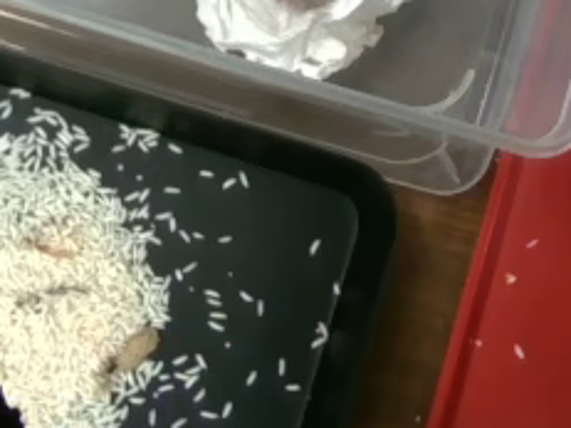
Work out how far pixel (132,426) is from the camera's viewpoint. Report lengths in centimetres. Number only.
34.5
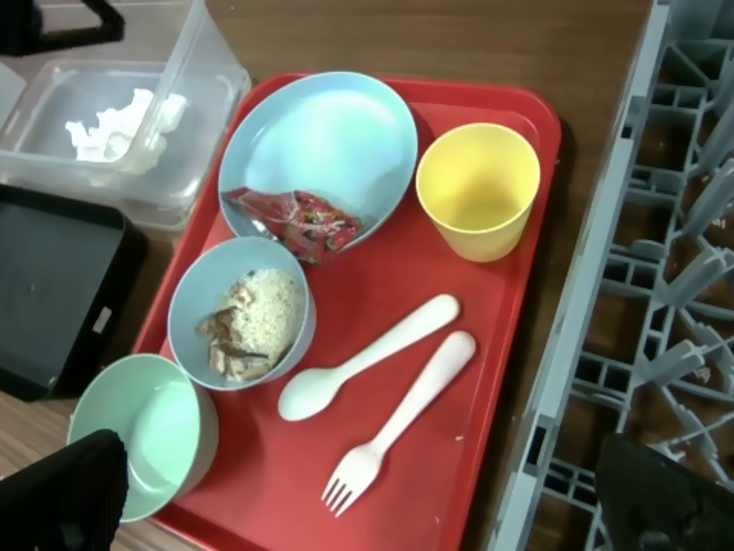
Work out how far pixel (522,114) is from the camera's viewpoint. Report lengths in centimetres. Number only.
40.8
